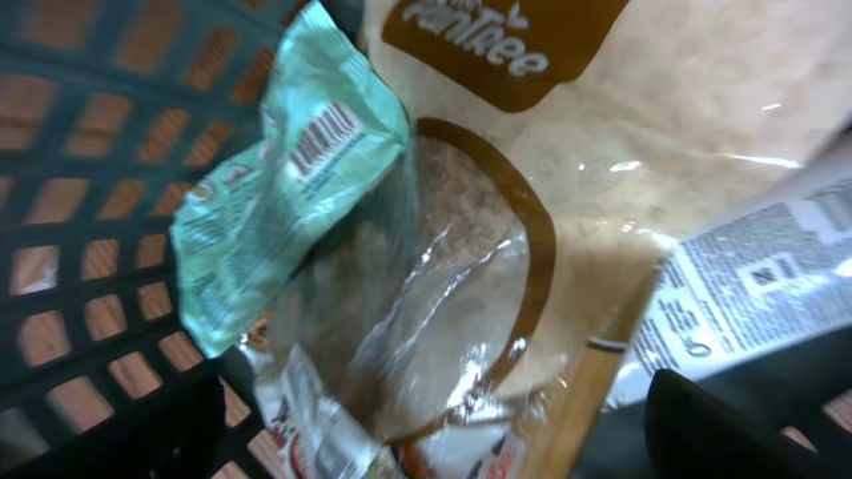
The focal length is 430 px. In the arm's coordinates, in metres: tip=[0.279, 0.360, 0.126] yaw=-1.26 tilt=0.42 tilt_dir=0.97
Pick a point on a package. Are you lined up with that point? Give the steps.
Package: pixel (762, 312)
Spot straight below the gripper: (449, 350)
Gap right in the picture ~ 0.092 m
Gap up in the picture ~ 0.007 m
Picture right, in the arm's axes = (cos(yaw), sin(yaw)) = (cos(-1.26), sin(-1.26)) = (0.306, -0.952)
Picture up, in the arm's axes = (-sin(yaw), cos(yaw)) = (0.952, 0.306)
Move = gap right * picture right + gap up * picture up = 0.092 * (0.306, -0.952) + 0.007 * (0.952, 0.306) = (0.035, -0.085) m
Goal = tip + move = (0.279, 0.360) + (0.035, -0.085) = (0.314, 0.275) m
Distance to move = sqrt(0.035**2 + (-0.085)**2) = 0.092 m
Lined up (within 0.02 m)? 0.092 >= 0.02, so no
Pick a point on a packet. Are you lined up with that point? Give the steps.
Packet: pixel (256, 213)
Spot straight below the gripper: (449, 350)
Gap right in the picture ~ -0.085 m
Gap up in the picture ~ 0.034 m
Picture right, in the arm's axes = (cos(yaw), sin(yaw)) = (cos(-1.26), sin(-1.26)) = (0.306, -0.952)
Picture up, in the arm's axes = (-sin(yaw), cos(yaw)) = (0.952, 0.306)
Move = gap right * picture right + gap up * picture up = -0.085 * (0.306, -0.952) + 0.034 * (0.952, 0.306) = (0.006, 0.091) m
Goal = tip + move = (0.279, 0.360) + (0.006, 0.091) = (0.285, 0.451) m
Distance to move = sqrt(0.006**2 + 0.091**2) = 0.091 m
Lined up (within 0.02 m)? 0.091 >= 0.02, so no
